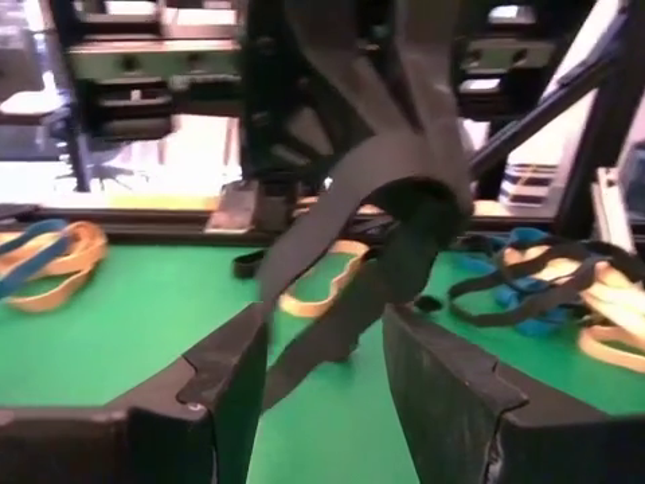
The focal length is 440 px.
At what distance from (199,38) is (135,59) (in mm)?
21

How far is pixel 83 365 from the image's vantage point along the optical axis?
0.326m

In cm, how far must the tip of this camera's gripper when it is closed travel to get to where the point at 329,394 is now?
22.8

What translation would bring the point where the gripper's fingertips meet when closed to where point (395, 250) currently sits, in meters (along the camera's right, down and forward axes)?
(0.018, -0.018, 0.008)

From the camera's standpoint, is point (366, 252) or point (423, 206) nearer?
point (423, 206)

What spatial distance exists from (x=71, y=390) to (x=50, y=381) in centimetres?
2.2

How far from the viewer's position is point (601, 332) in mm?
380

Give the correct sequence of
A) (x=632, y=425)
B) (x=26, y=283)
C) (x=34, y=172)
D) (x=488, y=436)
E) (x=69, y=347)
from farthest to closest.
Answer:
(x=34, y=172), (x=26, y=283), (x=69, y=347), (x=488, y=436), (x=632, y=425)

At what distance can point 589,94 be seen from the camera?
1.618ft

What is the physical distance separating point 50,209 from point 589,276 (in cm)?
61.5

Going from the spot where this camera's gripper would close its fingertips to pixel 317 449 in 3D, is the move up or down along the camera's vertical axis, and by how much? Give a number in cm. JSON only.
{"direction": "down", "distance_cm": 11.3}

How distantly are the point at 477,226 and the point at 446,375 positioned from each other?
544 mm

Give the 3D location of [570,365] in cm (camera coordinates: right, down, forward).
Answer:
(20.0, 10.0, 36.5)

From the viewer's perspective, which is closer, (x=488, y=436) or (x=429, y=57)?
(x=488, y=436)

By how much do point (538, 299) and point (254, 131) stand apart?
0.330 m

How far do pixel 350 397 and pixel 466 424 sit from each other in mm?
264

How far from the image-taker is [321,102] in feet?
0.438

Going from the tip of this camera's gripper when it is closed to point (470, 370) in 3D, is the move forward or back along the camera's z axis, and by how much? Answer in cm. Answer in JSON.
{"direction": "back", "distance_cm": 3.9}

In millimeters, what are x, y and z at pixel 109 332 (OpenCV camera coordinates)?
(-185, 79, 363)

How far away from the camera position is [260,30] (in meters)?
0.122

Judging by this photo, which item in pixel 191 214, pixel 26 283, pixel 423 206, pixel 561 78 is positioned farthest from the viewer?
pixel 191 214

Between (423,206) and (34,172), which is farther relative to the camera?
(34,172)

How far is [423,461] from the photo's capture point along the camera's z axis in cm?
8.6

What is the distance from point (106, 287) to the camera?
1.389ft

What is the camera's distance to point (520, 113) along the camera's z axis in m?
0.189

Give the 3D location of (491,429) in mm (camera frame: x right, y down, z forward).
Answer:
(24, 26, 63)

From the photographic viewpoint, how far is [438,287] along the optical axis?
18.06 inches
